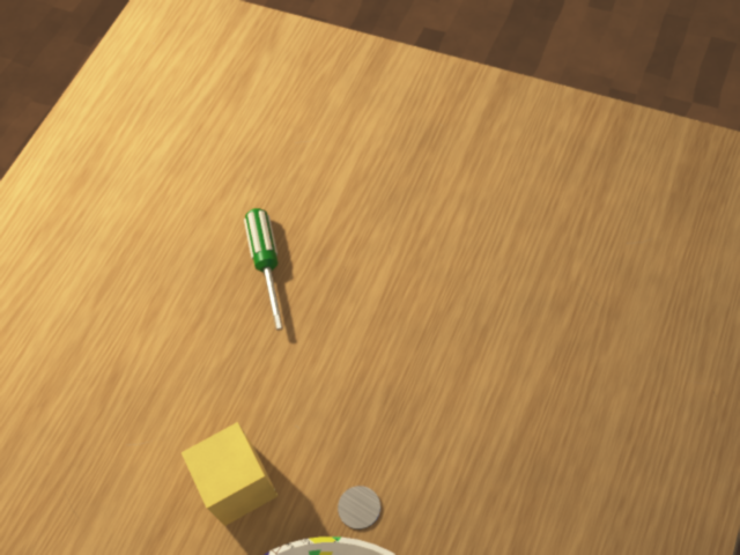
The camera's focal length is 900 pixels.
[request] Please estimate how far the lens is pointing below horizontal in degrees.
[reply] 61 degrees
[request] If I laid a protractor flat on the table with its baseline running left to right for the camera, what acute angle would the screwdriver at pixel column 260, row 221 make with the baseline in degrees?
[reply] 77 degrees
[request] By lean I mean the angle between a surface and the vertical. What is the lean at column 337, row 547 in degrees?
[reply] 32 degrees
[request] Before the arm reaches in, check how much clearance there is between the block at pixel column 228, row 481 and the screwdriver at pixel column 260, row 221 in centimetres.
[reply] 7.4 cm
